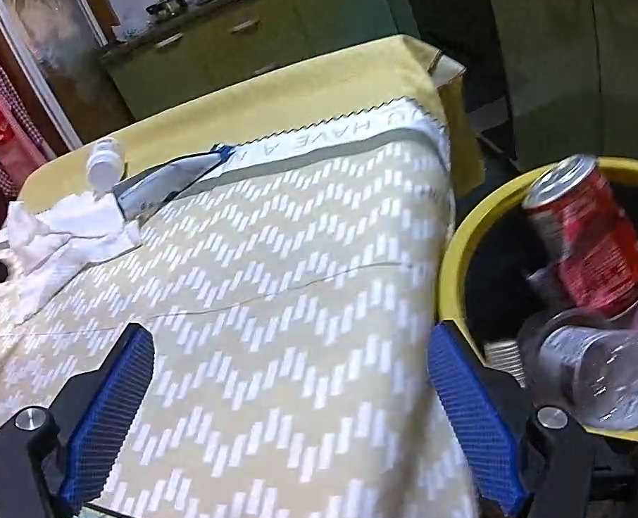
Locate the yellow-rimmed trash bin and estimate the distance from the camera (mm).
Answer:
(458,242), 283 mm

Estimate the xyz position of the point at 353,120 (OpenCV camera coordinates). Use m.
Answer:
(0.032, -0.121, 0.370)

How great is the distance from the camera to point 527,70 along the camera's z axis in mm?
911

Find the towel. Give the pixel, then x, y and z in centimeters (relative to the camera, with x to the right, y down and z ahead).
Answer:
[64, 235], at (-27.6, -2.1, 41.6)

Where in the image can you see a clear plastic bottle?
[606,372]

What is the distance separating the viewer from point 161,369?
228 mm

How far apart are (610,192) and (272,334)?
235 mm

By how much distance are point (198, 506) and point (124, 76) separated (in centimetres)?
191.9

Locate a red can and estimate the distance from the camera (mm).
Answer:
(586, 235), 249 mm

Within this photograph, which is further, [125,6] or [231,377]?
[125,6]

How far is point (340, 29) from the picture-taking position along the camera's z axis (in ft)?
5.502

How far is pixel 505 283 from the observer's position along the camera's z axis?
12.82 inches

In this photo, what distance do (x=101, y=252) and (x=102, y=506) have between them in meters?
0.245

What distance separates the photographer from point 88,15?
158.4 centimetres

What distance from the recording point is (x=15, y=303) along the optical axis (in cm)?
34.9

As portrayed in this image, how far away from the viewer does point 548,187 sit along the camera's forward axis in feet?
0.873

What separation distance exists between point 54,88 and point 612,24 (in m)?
1.576

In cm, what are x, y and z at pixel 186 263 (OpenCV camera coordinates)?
(-9.2, 0.4, 29.6)

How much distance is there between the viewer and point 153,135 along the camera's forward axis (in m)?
0.521

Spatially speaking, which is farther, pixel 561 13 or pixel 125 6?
pixel 125 6

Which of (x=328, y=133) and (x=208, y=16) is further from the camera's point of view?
(x=208, y=16)
